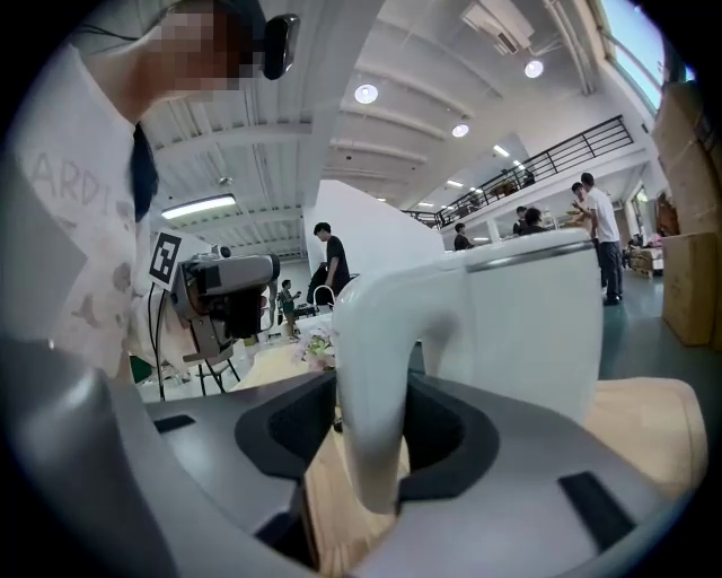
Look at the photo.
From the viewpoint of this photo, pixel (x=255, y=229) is 336 cm away.
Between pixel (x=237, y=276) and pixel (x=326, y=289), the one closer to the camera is pixel (x=237, y=276).
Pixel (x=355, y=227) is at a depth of 352 cm.
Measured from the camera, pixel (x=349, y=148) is 451 cm away.
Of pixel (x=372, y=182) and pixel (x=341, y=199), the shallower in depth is pixel (x=341, y=199).
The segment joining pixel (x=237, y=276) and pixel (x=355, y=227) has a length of 364 cm.
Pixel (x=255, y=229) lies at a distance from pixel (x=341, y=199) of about 205 cm.
